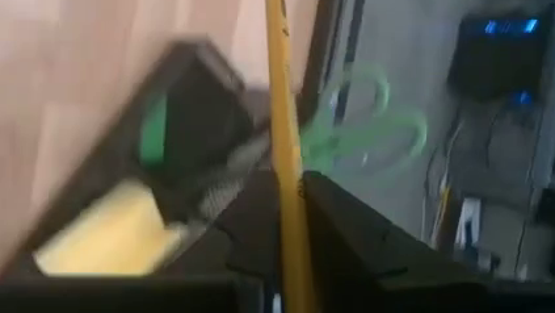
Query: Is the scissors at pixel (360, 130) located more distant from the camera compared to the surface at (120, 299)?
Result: yes
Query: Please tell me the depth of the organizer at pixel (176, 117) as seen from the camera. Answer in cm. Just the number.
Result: 31.5
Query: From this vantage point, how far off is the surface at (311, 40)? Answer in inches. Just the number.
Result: 16.7
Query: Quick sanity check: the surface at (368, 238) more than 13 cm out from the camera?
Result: no
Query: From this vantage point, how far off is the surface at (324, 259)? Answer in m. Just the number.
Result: 0.087
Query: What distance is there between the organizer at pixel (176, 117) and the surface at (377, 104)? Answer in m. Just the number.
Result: 0.145
